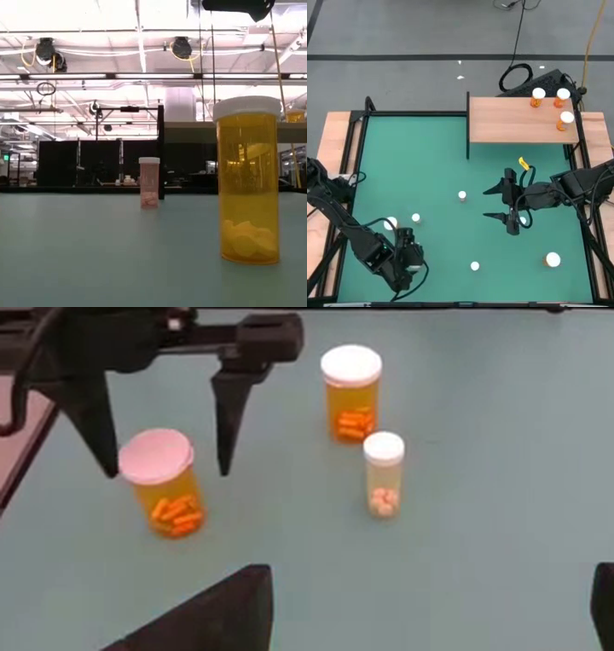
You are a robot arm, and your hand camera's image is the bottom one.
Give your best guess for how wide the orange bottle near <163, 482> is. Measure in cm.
Around 3.7 centimeters.

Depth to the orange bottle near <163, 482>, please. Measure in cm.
Around 37.3 centimeters.

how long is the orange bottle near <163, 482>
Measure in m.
Around 0.073 meters.

